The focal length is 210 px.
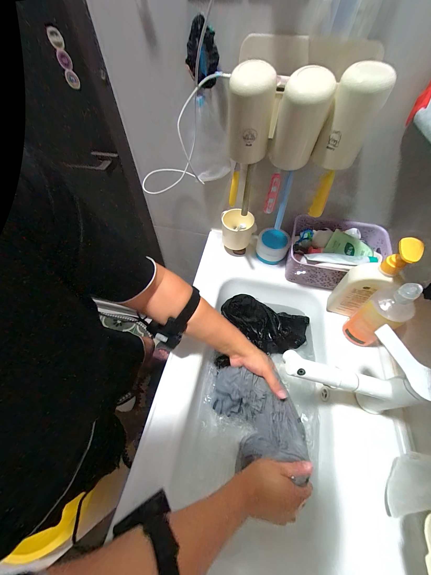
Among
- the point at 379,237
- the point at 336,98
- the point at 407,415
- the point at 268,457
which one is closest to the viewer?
the point at 336,98

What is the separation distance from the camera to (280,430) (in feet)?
1.245

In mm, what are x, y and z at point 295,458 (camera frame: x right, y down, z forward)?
(128, 274, 335)

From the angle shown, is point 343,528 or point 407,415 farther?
point 407,415

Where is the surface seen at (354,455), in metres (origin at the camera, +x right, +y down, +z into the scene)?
(0.264, 0.319, 0.395)

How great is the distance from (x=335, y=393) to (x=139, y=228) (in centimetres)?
71.1

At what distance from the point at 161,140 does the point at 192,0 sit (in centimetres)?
23.2

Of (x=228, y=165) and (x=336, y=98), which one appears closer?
(x=336, y=98)

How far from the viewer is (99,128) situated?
50.8cm

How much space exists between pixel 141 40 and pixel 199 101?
5.63 inches

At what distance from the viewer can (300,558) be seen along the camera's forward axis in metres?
0.327

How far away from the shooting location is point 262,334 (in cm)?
55.9

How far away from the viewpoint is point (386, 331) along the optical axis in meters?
0.302

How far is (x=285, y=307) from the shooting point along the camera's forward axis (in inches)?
24.16

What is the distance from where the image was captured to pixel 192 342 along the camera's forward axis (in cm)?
55.3

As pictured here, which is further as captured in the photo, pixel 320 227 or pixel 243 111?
pixel 320 227

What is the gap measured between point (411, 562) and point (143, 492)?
16.09 inches

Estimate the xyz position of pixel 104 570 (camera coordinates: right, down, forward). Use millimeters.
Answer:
(-103, 264, 195)

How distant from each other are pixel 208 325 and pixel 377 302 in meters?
0.326

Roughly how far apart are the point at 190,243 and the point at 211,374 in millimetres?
450

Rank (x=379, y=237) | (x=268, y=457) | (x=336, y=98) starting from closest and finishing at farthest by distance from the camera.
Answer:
(x=336, y=98) → (x=268, y=457) → (x=379, y=237)

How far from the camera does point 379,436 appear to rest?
1.284 feet

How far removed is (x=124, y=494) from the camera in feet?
1.080
